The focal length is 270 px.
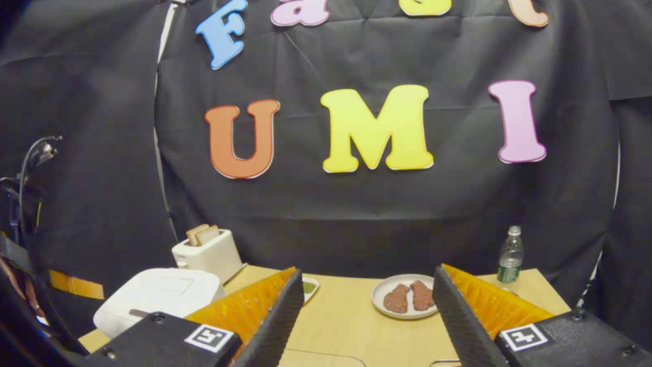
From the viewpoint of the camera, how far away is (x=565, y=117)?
0.596 metres

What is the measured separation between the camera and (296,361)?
434mm

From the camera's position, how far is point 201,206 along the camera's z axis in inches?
39.34

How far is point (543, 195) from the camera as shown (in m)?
0.663

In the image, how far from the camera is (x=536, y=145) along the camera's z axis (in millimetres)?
651

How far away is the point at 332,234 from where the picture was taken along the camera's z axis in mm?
890

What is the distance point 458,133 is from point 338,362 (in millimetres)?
784

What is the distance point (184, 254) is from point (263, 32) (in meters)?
0.932

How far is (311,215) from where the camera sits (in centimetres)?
90.3

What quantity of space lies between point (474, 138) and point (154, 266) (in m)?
1.304

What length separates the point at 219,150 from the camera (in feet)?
3.138

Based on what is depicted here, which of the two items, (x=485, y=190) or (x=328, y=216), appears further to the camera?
(x=328, y=216)

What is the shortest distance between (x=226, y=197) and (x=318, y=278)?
1.586 feet

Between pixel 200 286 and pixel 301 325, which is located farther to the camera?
pixel 301 325

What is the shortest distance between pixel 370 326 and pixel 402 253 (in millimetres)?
352

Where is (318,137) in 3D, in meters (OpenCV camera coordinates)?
(-0.028, -0.174, 0.871)

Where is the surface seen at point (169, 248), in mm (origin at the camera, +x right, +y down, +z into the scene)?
(-632, 295, 897)

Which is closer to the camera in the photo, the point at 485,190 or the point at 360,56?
the point at 485,190

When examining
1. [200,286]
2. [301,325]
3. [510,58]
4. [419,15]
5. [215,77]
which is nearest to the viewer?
[200,286]

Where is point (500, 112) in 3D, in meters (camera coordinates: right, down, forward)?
(0.548, -0.255, 0.683)

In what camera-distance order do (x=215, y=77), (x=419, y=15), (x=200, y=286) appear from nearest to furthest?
(x=200, y=286) < (x=419, y=15) < (x=215, y=77)

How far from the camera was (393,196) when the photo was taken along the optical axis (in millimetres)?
823

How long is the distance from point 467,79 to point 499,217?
1.749ft
